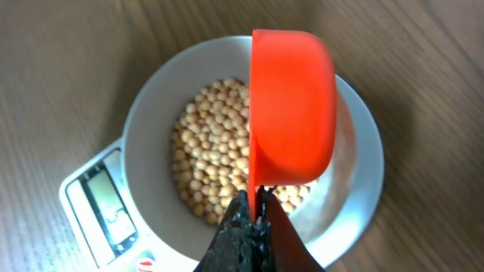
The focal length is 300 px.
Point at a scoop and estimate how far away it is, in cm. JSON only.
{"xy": [291, 120], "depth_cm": 9.1}
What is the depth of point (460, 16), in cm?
24.8
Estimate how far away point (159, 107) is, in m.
0.174
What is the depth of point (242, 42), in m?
0.169
